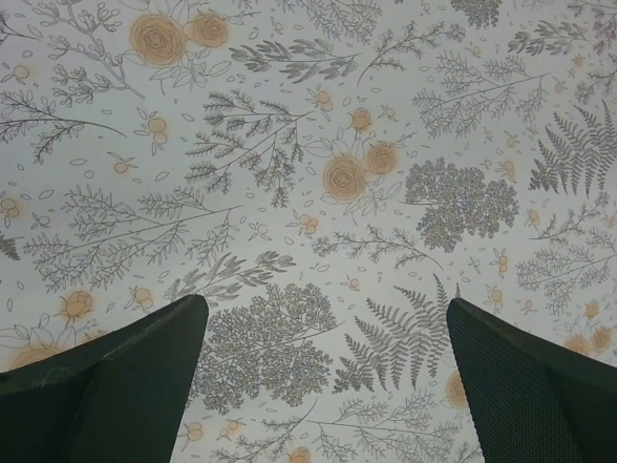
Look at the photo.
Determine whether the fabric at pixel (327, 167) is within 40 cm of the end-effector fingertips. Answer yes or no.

yes

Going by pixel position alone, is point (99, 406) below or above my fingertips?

below

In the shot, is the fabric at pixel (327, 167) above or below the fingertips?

above

